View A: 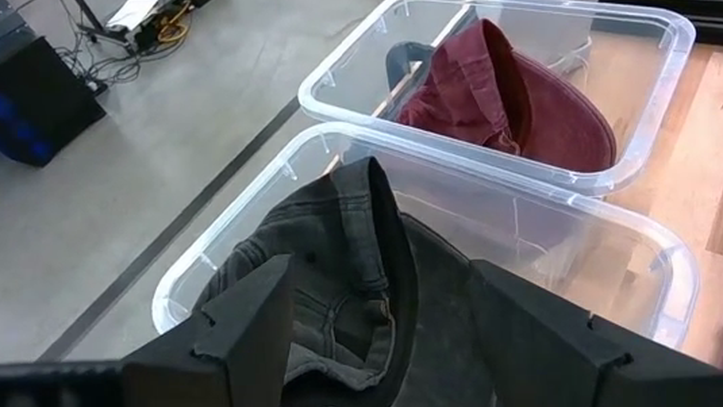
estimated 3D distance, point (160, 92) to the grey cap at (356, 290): 2479 mm
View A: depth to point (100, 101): 2494 mm
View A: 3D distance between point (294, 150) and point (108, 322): 1549 mm
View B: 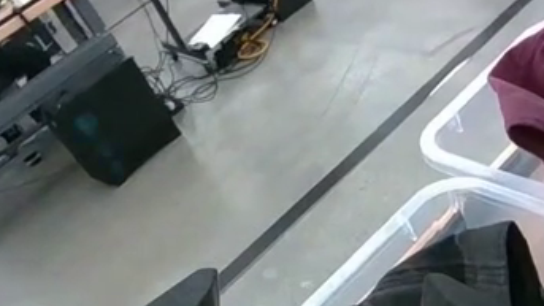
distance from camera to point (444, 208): 338 mm
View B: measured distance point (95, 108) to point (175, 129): 435 mm
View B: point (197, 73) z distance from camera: 3213 mm
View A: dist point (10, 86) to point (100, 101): 543 mm
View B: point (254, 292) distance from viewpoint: 1742 mm
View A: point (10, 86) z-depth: 1966 mm
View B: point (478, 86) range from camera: 404 mm
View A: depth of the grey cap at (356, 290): 325 mm
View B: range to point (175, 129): 2755 mm
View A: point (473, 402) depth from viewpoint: 286 mm
